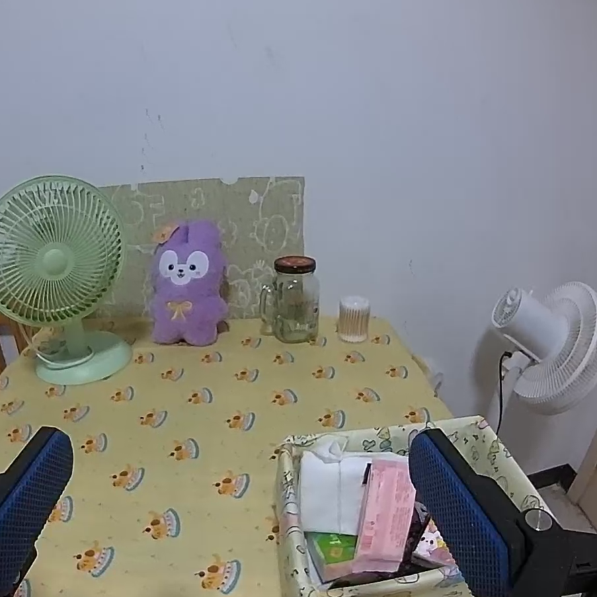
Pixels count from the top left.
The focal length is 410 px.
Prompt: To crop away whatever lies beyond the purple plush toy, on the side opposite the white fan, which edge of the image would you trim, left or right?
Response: Left.

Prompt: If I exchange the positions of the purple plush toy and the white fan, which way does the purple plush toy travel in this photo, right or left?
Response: Right.

